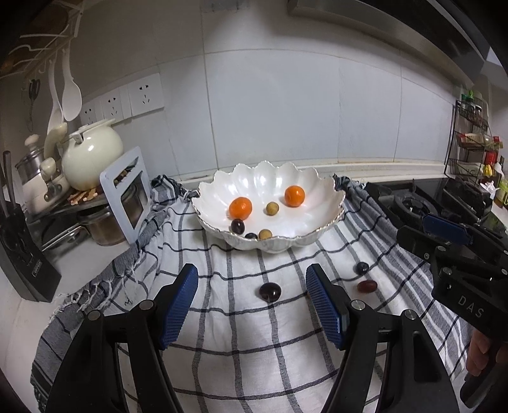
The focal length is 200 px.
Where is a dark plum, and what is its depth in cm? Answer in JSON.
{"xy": [270, 291], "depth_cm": 23.8}
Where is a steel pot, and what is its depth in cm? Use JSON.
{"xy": [105, 226], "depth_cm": 32.4}
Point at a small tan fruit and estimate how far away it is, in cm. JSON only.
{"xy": [272, 209], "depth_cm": 38.4}
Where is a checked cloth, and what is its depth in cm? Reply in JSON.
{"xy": [222, 334], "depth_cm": 20.7}
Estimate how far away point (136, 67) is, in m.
0.296
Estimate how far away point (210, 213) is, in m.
0.363
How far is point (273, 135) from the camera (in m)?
0.456
